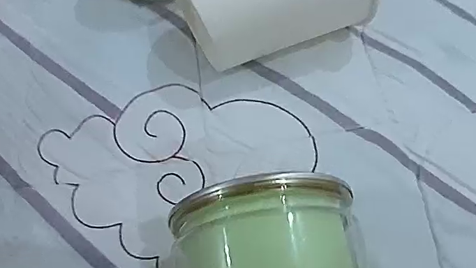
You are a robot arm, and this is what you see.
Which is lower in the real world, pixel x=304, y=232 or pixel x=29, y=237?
pixel x=29, y=237
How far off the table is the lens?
7.1 inches
